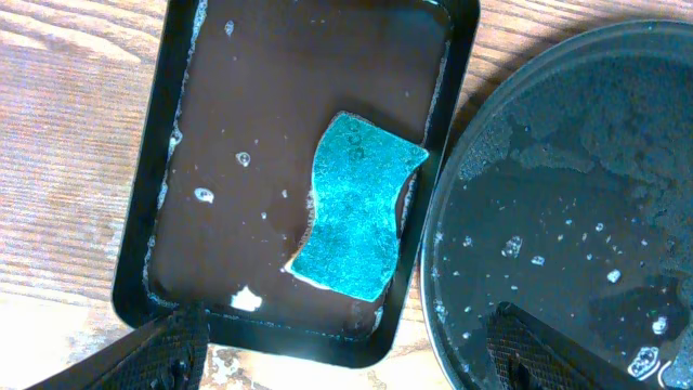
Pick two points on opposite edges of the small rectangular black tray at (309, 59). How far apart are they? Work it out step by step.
Actual span ≈ 19.1 cm
Opposite edges: (144, 132), (432, 188)
Span in the image = √((432 - 144)² + (188 - 132)²) = 293 px
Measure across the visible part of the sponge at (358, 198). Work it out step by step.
Actual span ≈ 11.5 cm
Opposite edges: (332, 289), (379, 128)
Span in the image = √((379 - 332)² + (289 - 128)²) = 168 px
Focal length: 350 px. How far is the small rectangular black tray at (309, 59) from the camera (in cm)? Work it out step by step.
Depth = focal length · actual span / span in the image = 350 · 19.1 / 293 = 22.8 cm
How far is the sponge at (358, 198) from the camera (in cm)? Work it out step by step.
Depth = focal length · actual span / span in the image = 350 · 11.5 / 168 = 24.0 cm
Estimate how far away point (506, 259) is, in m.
0.278
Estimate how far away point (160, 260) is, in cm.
25.2
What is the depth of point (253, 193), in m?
0.253
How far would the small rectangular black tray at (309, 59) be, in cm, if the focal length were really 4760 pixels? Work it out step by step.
Depth = focal length · actual span / span in the image = 4760 · 19.1 / 293 = 310.3 cm
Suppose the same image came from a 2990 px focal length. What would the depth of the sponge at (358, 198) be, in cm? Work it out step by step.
Depth = focal length · actual span / span in the image = 2990 · 11.5 / 168 = 204.7 cm
